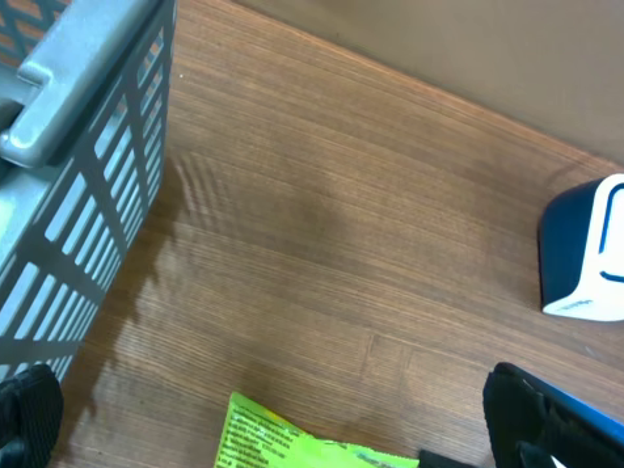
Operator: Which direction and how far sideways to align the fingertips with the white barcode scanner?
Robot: 286 millimeters right.
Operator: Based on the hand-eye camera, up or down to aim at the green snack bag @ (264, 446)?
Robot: Down.
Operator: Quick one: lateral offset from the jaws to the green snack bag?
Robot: 8 millimeters left.
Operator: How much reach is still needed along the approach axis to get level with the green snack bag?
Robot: 139 millimeters.
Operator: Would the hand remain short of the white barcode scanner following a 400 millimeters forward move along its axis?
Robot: No.
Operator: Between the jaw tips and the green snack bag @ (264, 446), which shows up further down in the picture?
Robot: The green snack bag @ (264, 446).
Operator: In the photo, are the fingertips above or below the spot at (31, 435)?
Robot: Above.
